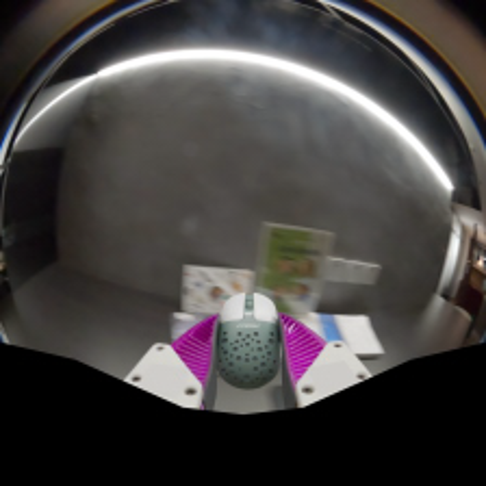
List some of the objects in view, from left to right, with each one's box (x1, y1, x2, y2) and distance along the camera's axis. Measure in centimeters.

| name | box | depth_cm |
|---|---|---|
| green picture card | [256, 223, 334, 315] | 54.6 |
| blue and white booklet | [299, 312, 384, 358] | 51.6 |
| white wall socket | [323, 258, 382, 284] | 64.7 |

